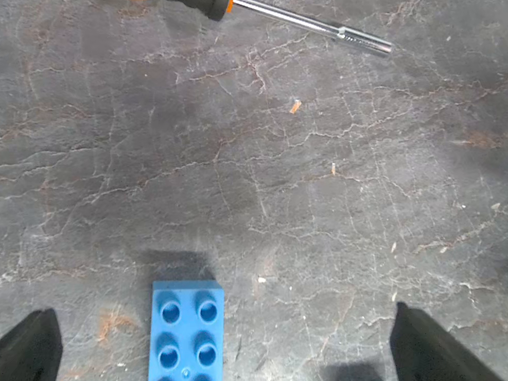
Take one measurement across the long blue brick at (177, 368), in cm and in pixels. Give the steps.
Actual span ~ 3.1 cm
Endpoints: (149, 367), (222, 370)
Apparent span = sqrt((222 - 149)**2 + (370 - 367)**2) = 73 px
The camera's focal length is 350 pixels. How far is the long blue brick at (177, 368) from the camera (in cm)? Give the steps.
Distance from the camera = focal length * actual span / apparent span = 350 * 3.1 / 73 = 14.9 cm
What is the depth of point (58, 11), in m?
0.177
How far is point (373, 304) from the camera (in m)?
0.186
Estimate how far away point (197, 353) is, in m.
0.143
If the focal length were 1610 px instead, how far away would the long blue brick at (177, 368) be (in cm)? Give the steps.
Distance from the camera = focal length * actual span / apparent span = 1610 * 3.1 / 73 = 68.4 cm
